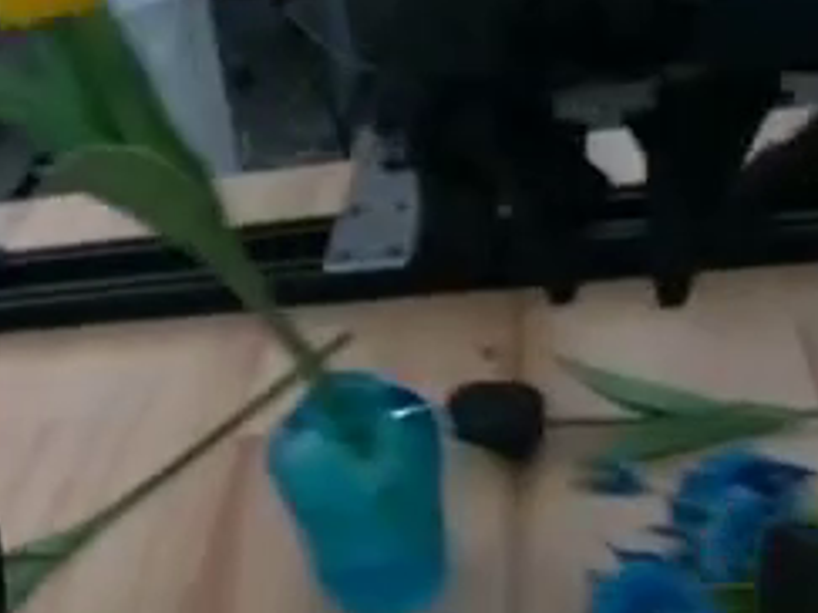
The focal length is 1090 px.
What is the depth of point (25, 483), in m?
0.572
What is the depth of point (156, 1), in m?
2.183
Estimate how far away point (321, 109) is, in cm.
276.7
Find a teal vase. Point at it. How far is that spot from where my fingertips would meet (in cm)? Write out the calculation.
Where the fingertips would meet: pixel (404, 581), depth ≈ 11.0 cm
Teal vase: pixel (358, 486), depth ≈ 40.5 cm
Forward = object depth - fingertip depth = 40.5 - 11.0 = 29.5 cm
Right of the fingertips ≈ 1.0 cm
Down from the fingertips ≈ 1.7 cm
Straight-line distance = √(forward² + right² + down²) = √(29.5² + 1.0² + 1.7²) = 29.6 cm
